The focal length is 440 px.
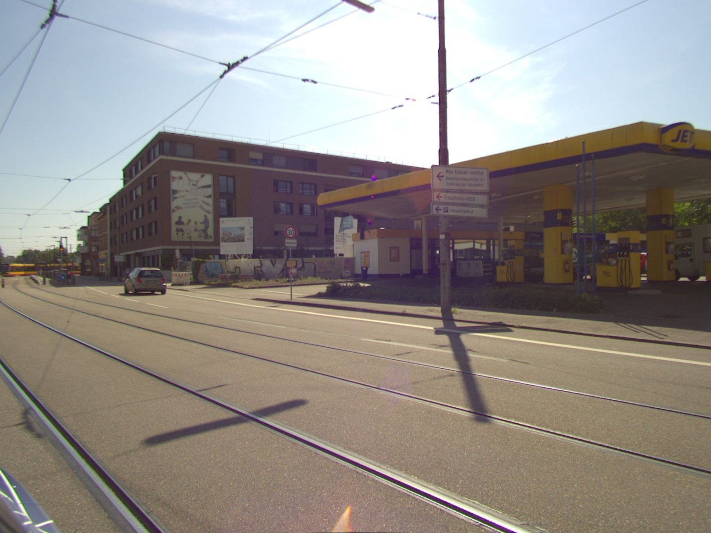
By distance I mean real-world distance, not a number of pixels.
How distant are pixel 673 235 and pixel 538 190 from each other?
7694 mm

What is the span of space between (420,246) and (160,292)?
59.0ft

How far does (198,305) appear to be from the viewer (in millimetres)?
19023

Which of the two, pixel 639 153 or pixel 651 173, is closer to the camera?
pixel 639 153

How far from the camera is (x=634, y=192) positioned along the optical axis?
23.7 metres

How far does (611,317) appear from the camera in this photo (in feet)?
37.1

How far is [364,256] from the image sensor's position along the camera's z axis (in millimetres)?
34210

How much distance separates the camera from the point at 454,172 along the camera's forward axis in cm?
1366

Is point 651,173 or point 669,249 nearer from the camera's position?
point 651,173

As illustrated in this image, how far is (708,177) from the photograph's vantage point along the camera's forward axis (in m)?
19.5

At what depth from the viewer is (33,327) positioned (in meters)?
11.9

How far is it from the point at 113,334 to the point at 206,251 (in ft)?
157

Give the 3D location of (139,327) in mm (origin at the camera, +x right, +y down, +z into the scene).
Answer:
(-5607, 1531, 11551)

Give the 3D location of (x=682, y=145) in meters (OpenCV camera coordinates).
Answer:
(10.04, -3.62, 13.52)

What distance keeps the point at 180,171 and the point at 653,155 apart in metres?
51.1

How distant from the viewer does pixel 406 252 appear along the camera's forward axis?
32.7 metres

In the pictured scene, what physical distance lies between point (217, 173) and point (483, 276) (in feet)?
123

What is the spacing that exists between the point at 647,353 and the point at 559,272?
13.4 meters

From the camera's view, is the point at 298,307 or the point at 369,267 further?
the point at 369,267

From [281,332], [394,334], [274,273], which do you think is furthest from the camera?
[274,273]

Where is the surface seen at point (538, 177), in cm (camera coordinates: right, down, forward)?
(760, -360, 1833)

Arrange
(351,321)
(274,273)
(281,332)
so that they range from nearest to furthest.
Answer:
1. (281,332)
2. (351,321)
3. (274,273)

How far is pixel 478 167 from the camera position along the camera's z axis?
13930 mm
